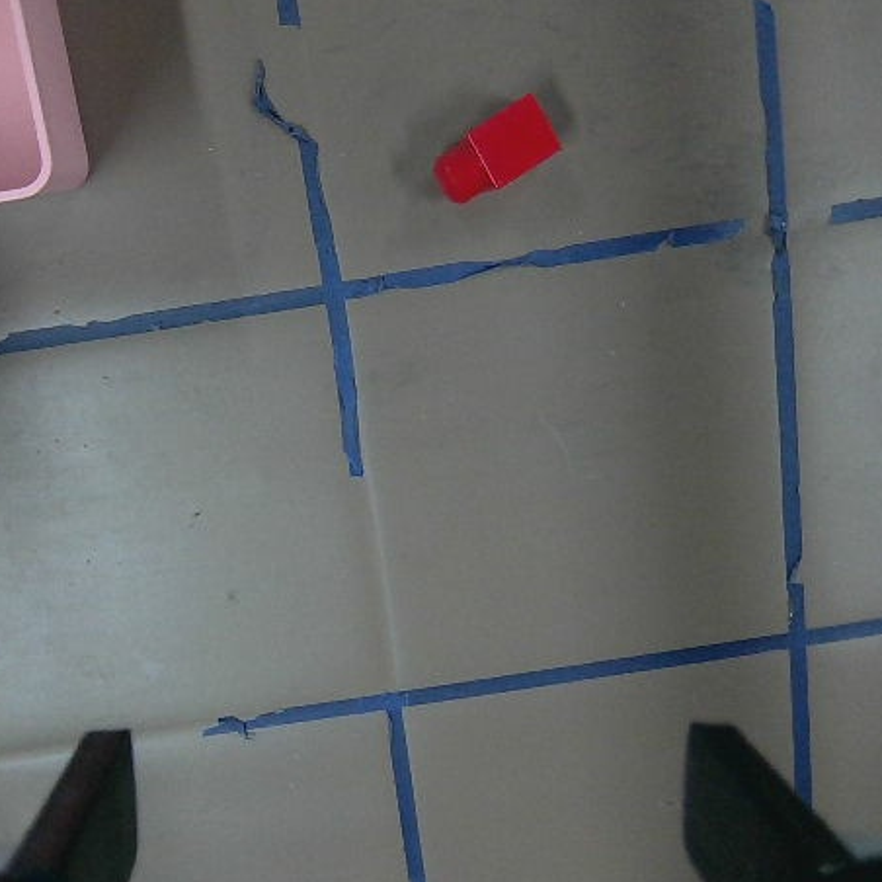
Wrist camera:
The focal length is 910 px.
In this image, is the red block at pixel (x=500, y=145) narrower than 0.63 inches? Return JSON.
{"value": false}

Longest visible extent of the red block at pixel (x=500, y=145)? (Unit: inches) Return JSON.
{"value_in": 2.4}

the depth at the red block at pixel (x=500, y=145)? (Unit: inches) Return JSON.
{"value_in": 17.2}

